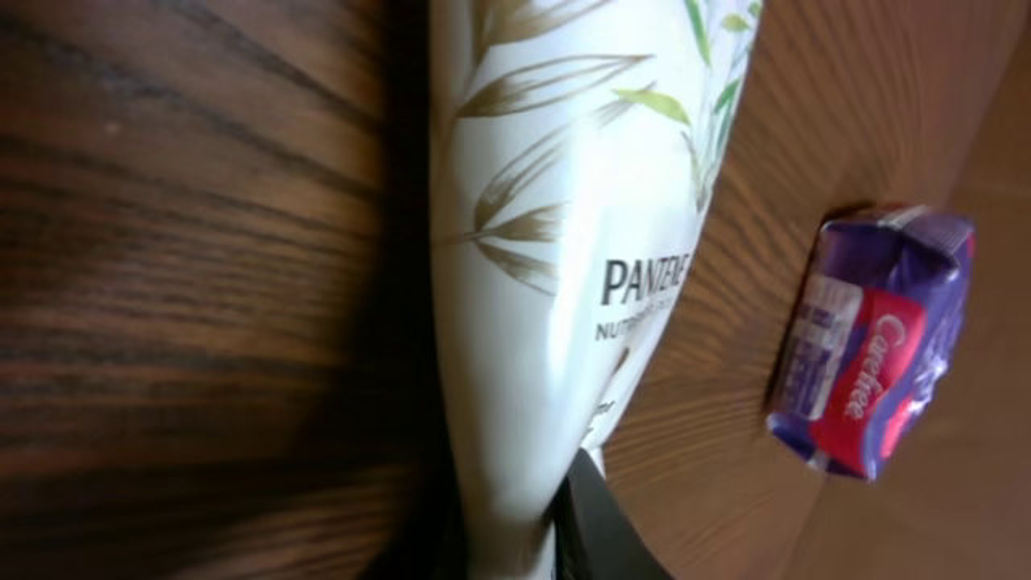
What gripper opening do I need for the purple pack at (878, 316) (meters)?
0.08
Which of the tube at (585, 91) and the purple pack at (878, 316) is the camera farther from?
purple pack
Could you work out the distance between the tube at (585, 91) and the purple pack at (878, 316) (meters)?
0.26
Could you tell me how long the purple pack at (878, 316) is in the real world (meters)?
0.15
